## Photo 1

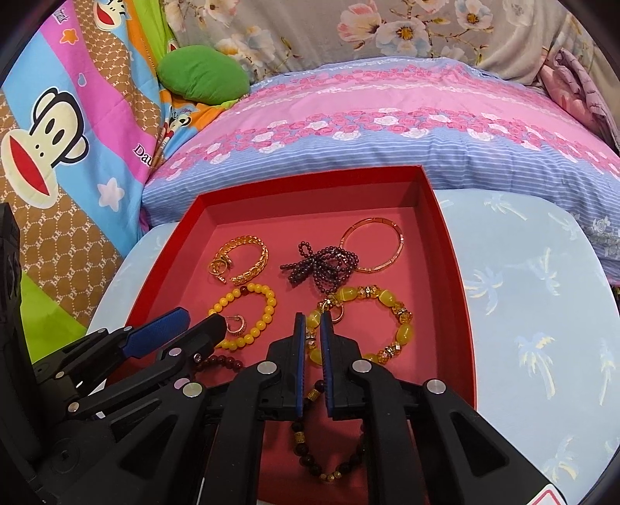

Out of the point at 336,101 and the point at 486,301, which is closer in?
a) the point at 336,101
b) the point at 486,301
b) the point at 486,301
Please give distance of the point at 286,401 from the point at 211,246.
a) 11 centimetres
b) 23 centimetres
b) 23 centimetres
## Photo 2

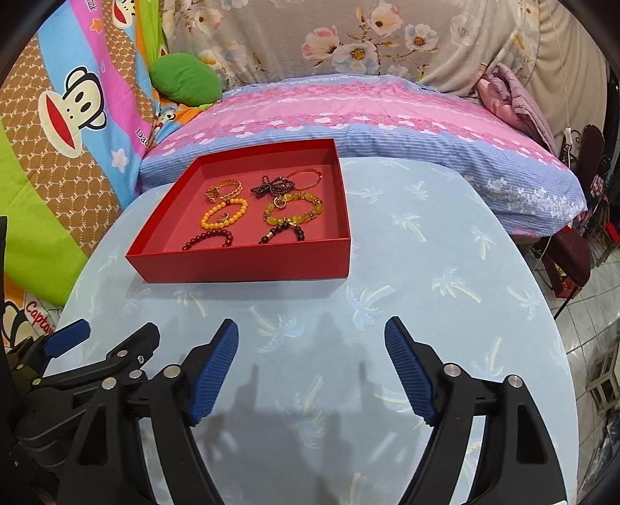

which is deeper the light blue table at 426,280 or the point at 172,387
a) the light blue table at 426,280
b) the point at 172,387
a) the light blue table at 426,280
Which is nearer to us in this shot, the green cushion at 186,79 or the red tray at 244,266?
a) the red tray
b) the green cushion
a) the red tray
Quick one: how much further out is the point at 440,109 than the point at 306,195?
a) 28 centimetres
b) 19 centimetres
a) 28 centimetres
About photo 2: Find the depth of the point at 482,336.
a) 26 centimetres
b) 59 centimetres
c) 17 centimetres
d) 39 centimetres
c) 17 centimetres
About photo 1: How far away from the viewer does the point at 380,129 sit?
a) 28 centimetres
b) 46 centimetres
a) 28 centimetres
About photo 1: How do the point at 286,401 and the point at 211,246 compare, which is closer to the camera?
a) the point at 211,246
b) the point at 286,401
b) the point at 286,401
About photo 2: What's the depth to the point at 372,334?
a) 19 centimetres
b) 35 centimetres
a) 19 centimetres
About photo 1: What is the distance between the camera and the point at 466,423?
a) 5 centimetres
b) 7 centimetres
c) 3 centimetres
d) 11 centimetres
a) 5 centimetres
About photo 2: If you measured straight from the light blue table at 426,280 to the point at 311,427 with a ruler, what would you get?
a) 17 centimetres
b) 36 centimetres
a) 17 centimetres
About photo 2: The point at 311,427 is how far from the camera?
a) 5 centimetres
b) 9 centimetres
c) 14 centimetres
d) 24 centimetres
c) 14 centimetres
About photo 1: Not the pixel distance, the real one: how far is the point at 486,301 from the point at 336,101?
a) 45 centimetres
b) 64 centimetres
a) 45 centimetres
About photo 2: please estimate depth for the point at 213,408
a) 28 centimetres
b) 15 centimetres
b) 15 centimetres
